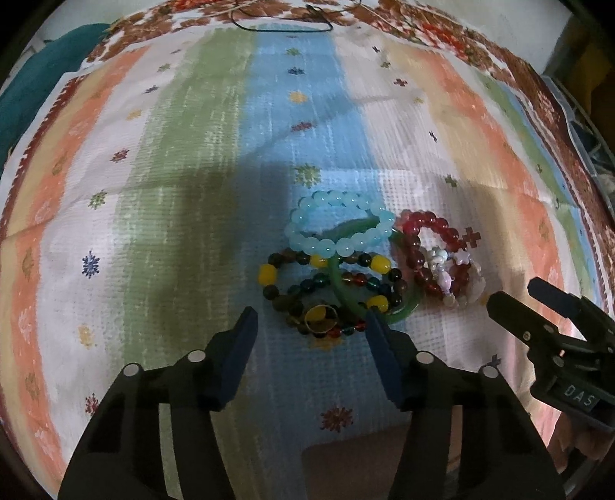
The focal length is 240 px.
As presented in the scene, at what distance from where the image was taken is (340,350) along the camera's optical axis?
0.141 meters

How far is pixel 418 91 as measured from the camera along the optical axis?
0.233 m

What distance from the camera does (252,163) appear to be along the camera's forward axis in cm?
17.3

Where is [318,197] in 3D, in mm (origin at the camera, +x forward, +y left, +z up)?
(169, -5, 41)

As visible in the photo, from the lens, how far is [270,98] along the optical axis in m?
0.202

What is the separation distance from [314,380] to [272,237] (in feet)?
0.320

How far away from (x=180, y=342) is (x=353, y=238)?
5.08 inches

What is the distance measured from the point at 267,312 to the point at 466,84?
1.756 feet

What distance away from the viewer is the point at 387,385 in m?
0.077

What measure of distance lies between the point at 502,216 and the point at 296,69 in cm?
29.6

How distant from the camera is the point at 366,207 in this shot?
0.172 meters

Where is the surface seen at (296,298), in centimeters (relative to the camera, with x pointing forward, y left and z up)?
(14.3, 0.9, -2.7)

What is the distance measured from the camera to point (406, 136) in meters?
0.199

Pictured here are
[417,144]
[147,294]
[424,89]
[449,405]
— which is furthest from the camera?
[424,89]

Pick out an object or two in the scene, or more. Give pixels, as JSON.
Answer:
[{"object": "pale stone bracelet", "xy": [461, 284]}, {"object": "red bead bracelet", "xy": [427, 227]}, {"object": "brownish box", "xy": [357, 465]}, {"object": "green bangle", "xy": [398, 315]}, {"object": "black cord", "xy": [284, 23]}, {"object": "dark multicolour bead bracelet", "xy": [291, 289]}]

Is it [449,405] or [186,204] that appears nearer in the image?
[449,405]

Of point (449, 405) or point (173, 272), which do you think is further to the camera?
point (173, 272)

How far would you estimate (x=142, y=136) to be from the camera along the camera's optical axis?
0.171 metres
